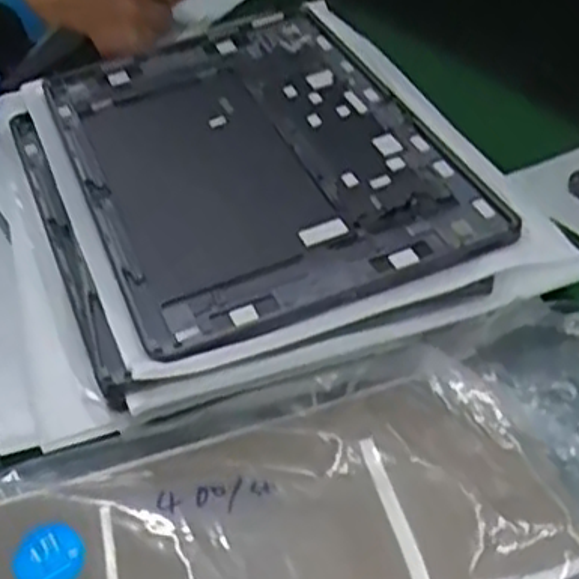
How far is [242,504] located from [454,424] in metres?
0.086

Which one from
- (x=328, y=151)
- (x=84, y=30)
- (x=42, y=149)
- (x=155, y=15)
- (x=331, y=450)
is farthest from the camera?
(x=155, y=15)

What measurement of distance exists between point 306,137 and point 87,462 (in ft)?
0.663

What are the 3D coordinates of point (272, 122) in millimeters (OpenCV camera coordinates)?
(-9, -87, 484)

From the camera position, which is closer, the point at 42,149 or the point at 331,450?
the point at 331,450

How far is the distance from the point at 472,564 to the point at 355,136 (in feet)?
0.769

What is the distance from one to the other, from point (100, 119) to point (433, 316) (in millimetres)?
243

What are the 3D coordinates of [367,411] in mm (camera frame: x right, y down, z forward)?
(32, 50, 379)

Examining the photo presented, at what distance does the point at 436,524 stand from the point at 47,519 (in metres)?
0.142

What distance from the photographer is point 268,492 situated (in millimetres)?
339

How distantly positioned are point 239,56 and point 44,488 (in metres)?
0.285

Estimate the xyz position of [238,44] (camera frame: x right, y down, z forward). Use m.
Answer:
(-0.030, -0.145, 0.552)

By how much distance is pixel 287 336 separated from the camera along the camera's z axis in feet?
1.184

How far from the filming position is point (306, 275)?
39.0 cm

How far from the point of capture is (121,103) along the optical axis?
518 mm

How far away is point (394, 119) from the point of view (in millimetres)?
468

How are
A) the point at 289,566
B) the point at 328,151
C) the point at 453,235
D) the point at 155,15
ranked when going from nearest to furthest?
the point at 289,566
the point at 453,235
the point at 328,151
the point at 155,15

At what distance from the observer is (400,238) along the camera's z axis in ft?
1.313

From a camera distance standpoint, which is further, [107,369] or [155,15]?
[155,15]

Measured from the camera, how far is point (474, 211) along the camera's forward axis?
40.7cm

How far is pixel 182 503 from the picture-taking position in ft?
1.081

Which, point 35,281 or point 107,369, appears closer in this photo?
point 107,369

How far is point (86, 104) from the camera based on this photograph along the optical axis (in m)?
0.520
